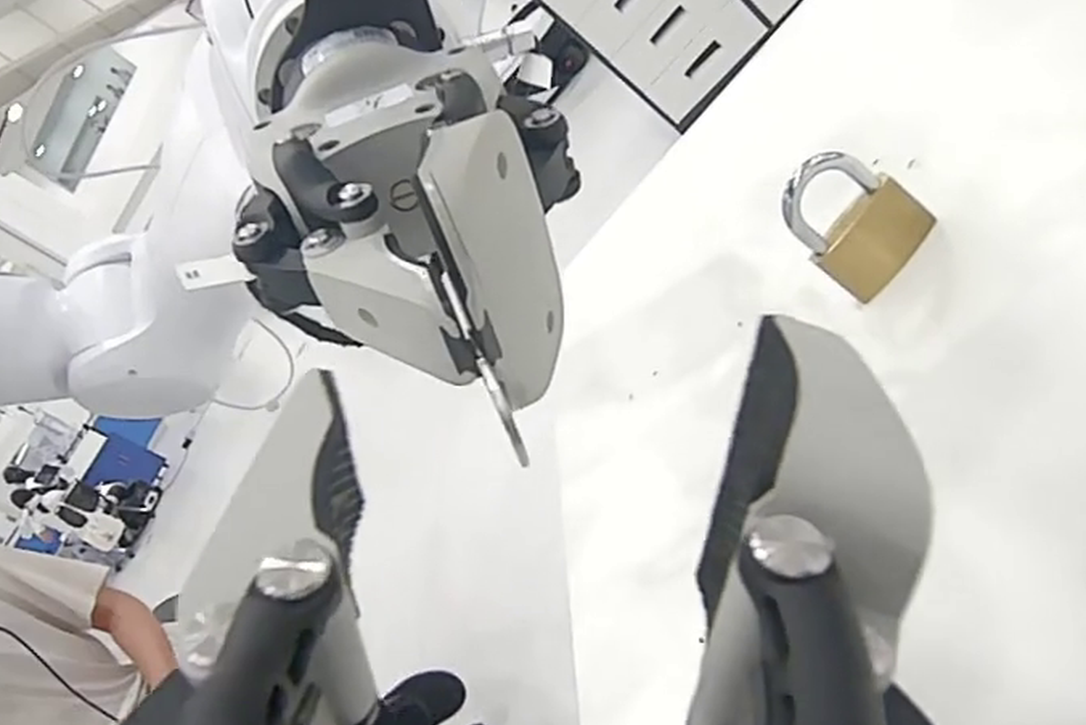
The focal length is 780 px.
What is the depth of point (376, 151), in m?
0.19
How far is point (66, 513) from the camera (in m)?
4.36
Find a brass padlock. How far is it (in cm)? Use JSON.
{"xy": [876, 237], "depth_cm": 30.5}
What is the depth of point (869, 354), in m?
0.30
